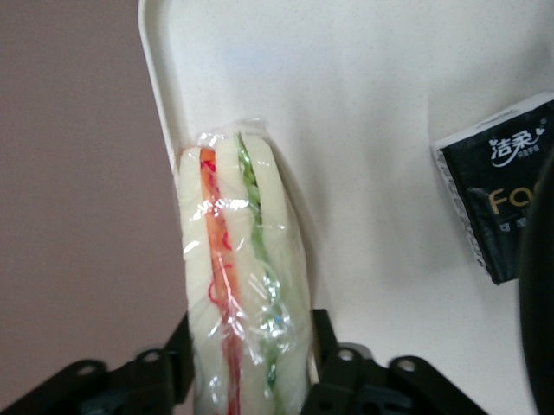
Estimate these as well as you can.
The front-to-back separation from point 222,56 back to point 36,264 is 5.1cm.
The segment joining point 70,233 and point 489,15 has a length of 25.9cm.
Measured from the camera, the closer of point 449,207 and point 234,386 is point 234,386.
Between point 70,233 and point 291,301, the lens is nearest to point 291,301.
